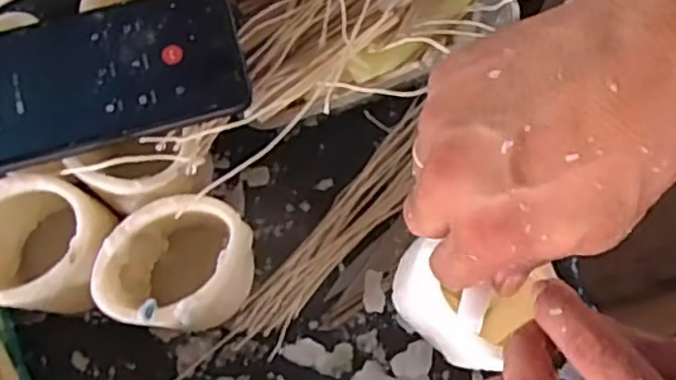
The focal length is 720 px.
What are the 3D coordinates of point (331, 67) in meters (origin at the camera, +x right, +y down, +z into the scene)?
(-0.004, -0.067, 0.397)

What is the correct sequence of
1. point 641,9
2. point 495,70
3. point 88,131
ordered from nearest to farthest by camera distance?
point 641,9 < point 495,70 < point 88,131

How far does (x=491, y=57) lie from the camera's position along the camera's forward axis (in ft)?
0.856

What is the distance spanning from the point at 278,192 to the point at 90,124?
0.130 meters

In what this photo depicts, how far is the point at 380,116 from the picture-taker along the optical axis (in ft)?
1.499

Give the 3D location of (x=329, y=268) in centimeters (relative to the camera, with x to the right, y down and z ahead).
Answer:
(-0.5, 4.7, 43.3)

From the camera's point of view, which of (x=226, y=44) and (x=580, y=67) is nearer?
(x=580, y=67)

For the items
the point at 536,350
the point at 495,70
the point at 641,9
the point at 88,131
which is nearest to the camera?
the point at 641,9

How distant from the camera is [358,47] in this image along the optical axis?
1.302 feet

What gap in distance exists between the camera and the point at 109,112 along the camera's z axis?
36.2 cm

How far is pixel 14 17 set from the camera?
0.382m

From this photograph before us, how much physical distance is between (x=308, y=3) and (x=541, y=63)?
195 millimetres

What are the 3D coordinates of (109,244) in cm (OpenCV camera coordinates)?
(-11.3, 2.7, 35.8)

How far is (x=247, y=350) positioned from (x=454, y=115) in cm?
22.7

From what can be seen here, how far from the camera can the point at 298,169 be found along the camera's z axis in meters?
0.453

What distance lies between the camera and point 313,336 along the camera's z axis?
0.425 m

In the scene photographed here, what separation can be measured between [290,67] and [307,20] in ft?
0.102

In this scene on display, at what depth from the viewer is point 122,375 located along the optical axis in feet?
1.389

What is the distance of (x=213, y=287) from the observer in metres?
0.357

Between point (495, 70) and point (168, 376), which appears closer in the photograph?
point (495, 70)

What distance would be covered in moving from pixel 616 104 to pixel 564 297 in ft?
0.294

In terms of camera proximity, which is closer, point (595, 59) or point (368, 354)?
point (595, 59)

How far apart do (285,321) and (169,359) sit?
71 mm
